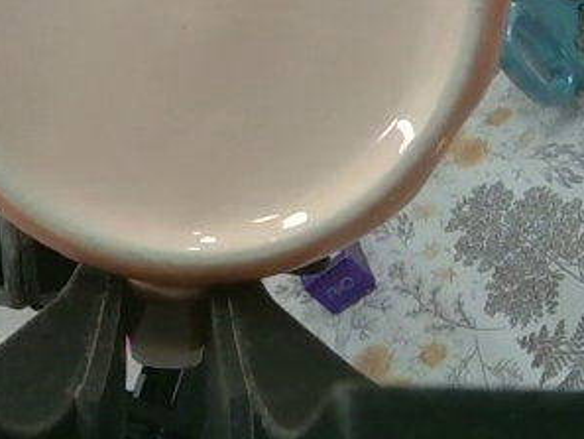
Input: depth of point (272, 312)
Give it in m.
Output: About 0.103 metres.
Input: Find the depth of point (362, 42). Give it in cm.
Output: About 9.2 centimetres.
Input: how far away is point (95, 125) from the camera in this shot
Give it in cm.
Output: About 9.1 centimetres.
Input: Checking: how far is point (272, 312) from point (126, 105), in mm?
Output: About 33 millimetres.
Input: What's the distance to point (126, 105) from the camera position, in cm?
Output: About 9.0 centimetres.
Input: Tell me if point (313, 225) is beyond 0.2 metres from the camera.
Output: No.
